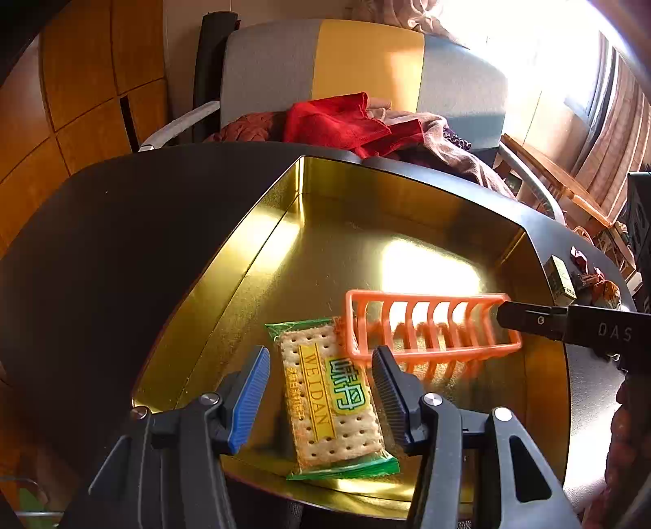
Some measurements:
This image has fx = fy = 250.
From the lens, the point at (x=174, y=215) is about 0.27m away.
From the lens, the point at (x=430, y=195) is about 0.24m away.
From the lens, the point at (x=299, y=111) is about 0.58m away.
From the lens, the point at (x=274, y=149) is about 0.39m away.
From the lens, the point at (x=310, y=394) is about 0.13m away.
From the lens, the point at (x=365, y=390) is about 0.13m away.
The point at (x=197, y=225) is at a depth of 0.26m.
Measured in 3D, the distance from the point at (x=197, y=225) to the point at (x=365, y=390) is 0.25m.
